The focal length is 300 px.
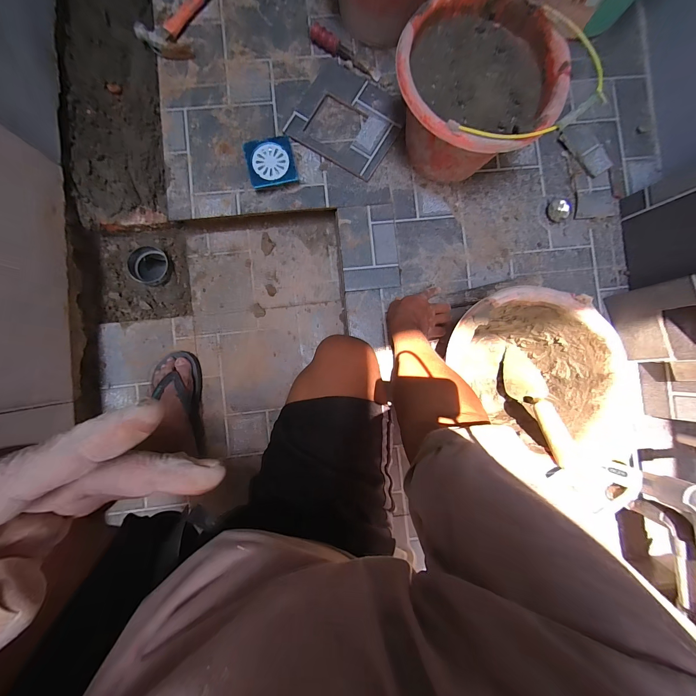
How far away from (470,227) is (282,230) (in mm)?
454

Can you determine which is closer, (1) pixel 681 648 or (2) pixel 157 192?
(1) pixel 681 648

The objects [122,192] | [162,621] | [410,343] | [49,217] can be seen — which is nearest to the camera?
[162,621]

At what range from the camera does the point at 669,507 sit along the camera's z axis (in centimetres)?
53.4

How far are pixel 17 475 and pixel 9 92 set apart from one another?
34.16 inches

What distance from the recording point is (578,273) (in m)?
0.69

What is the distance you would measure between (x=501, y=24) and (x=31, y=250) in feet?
3.23

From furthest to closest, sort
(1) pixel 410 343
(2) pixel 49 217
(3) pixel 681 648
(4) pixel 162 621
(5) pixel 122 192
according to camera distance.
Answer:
(5) pixel 122 192 > (2) pixel 49 217 > (1) pixel 410 343 > (4) pixel 162 621 > (3) pixel 681 648

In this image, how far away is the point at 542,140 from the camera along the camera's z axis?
2.276 feet

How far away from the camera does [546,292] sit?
486mm

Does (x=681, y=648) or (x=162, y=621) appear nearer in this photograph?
(x=681, y=648)

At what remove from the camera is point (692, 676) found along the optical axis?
11.4 centimetres

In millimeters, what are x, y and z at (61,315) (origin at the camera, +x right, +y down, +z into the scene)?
(-593, -68, 617)

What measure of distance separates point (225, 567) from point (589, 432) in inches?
32.94

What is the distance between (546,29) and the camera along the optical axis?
525mm

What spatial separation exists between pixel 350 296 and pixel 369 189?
25.1cm

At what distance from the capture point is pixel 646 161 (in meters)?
0.72

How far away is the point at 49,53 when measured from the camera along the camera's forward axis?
0.64 m

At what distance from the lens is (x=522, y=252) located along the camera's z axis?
2.250 feet

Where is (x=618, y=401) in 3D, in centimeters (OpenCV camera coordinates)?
(63.2, 12.4, 69.7)

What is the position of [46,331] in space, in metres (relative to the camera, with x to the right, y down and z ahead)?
(-0.605, -0.034, 0.597)

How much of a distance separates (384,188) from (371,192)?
3.0cm
